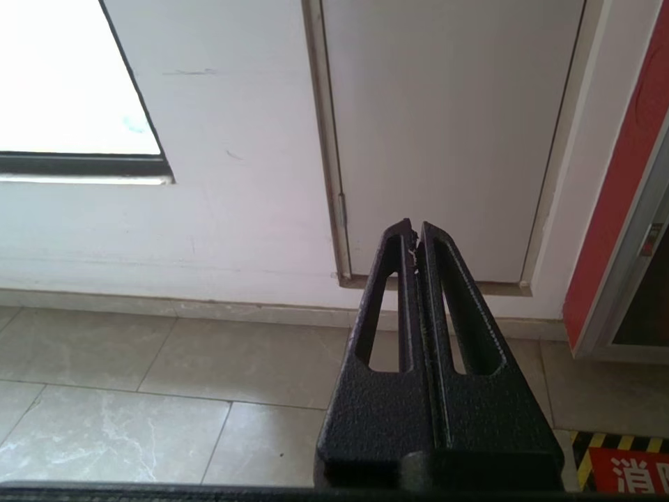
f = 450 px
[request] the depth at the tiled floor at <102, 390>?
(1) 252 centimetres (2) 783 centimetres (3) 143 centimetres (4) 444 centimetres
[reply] 3
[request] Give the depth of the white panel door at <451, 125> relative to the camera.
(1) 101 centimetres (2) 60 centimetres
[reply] 1
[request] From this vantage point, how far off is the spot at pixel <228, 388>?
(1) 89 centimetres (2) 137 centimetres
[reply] 2
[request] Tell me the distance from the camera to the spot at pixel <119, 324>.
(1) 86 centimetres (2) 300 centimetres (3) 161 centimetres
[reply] 3
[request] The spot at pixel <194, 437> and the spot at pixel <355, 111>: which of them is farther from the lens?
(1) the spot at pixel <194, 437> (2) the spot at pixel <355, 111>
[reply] 1
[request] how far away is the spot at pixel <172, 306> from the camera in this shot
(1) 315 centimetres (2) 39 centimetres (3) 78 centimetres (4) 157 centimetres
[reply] 4
